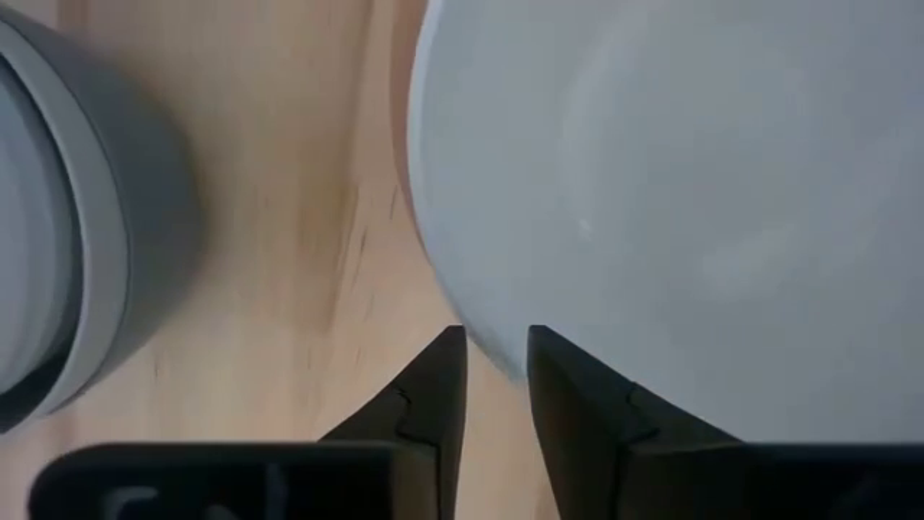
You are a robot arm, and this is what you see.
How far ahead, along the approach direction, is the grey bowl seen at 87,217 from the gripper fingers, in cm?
4.2 centimeters
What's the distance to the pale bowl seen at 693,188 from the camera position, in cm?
18.3 centimeters
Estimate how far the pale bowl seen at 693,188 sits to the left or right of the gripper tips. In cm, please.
right 8.1 centimeters
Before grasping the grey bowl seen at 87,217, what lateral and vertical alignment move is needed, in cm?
left 12.4 centimeters, up 1.9 centimeters
